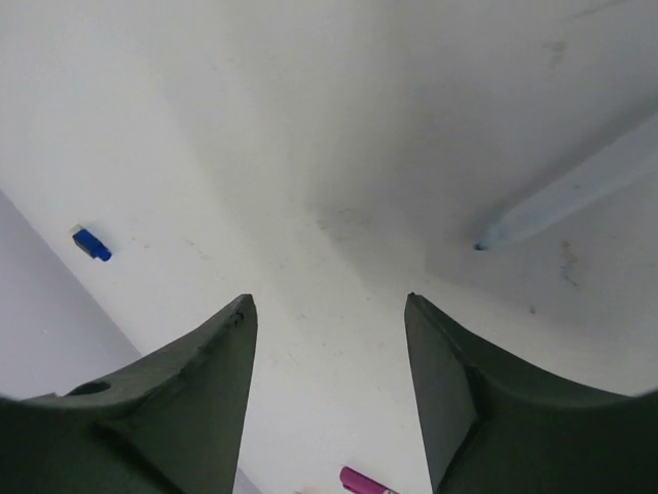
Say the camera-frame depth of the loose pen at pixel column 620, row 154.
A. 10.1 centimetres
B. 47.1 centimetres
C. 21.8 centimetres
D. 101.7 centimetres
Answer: A
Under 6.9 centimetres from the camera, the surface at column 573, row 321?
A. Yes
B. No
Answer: B
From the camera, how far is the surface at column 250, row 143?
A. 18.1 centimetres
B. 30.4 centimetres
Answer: A
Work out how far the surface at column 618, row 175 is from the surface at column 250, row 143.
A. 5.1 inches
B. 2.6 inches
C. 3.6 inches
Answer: A
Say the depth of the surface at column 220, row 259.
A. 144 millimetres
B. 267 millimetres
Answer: B
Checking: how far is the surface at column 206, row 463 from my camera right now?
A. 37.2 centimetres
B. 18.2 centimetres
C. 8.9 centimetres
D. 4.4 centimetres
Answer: C
